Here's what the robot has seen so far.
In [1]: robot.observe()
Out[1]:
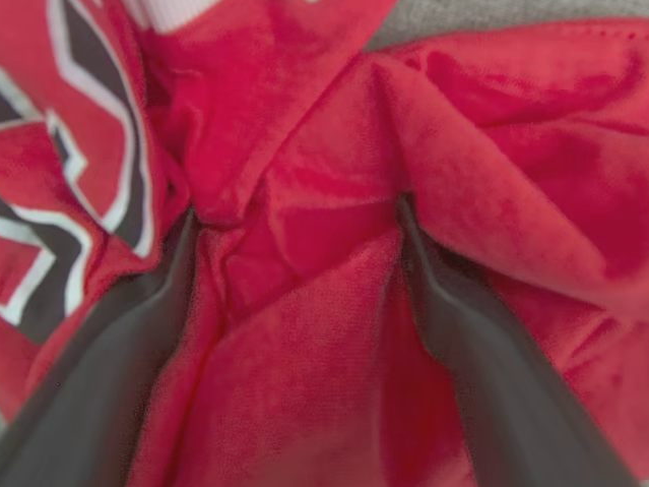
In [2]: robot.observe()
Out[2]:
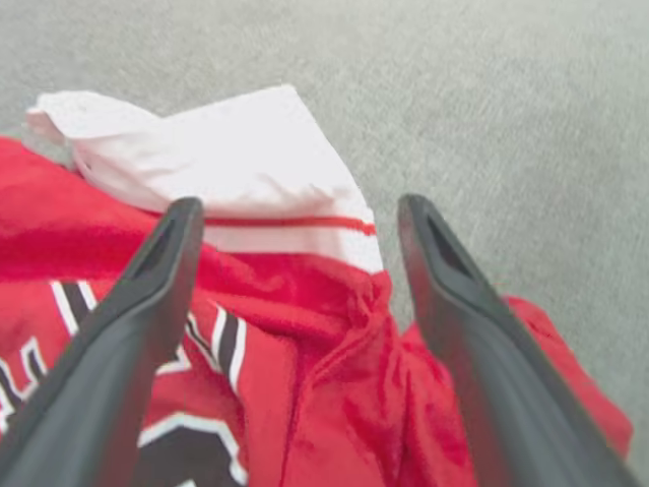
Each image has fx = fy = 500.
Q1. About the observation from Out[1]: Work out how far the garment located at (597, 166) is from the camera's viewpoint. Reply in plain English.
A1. I'd say 8.4 cm.

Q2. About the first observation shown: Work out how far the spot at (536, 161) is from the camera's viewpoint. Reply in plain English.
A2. Somewhere near 8.7 cm.

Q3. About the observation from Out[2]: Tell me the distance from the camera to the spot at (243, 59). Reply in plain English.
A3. I'd estimate 28.2 cm.

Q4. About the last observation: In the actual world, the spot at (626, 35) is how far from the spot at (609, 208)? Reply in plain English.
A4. approx 18.4 cm

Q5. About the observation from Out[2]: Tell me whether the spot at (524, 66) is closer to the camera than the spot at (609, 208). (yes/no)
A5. no

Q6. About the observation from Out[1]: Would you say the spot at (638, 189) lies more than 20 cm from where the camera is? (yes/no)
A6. no

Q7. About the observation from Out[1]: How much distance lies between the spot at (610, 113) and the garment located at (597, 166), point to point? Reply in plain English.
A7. Looks like 0.9 cm.

